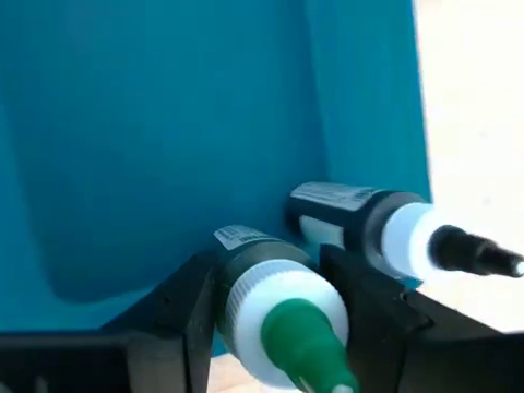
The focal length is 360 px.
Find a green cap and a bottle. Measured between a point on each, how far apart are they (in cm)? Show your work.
Green cap: at (304, 348), depth ≈ 6.6 cm
Bottle: at (381, 223), depth ≈ 13.3 cm
Offset in the image plane ≈ 4.6 cm
Depth offset = 13.3 - 6.6 = 6.7 cm
Straight-line distance = √(offset in the image plane² + depth offset²) = √(4.6² + 6.7²) = 8.1 cm
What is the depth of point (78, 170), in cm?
17.5
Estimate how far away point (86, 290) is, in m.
0.18
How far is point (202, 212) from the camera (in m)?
0.20
